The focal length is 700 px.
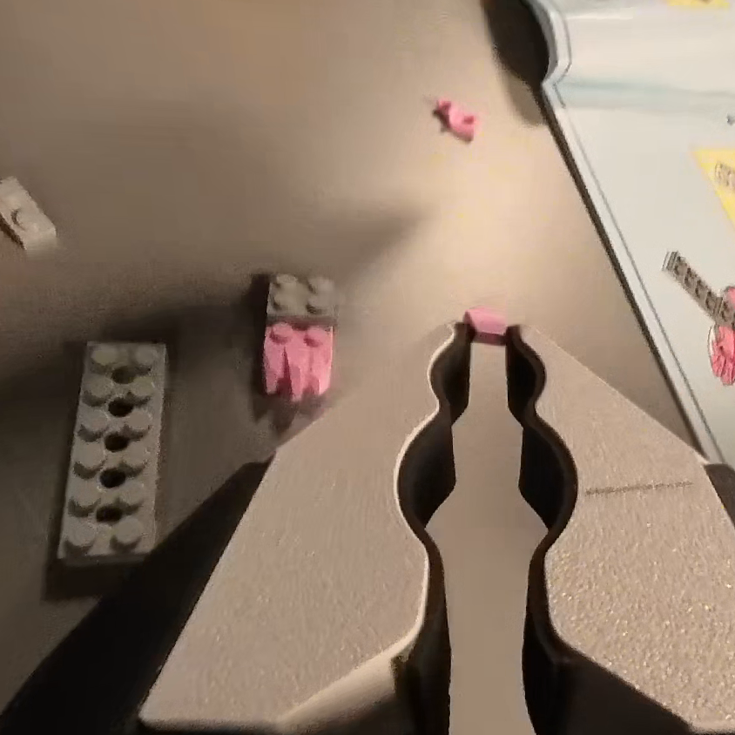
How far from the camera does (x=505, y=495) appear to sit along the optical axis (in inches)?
6.68

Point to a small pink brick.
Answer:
(483, 327)

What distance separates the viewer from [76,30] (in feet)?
0.748

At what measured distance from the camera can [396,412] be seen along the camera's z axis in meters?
0.107

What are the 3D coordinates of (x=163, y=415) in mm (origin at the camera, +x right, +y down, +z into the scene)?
(-43, 12, 169)

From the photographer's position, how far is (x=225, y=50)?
23.4cm

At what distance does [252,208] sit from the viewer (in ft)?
0.669

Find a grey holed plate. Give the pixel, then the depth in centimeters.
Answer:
(111, 446), 16.0 centimeters

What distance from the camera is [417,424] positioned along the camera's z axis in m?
0.102

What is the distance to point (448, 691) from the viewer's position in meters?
0.143

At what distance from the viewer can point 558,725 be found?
0.071 meters
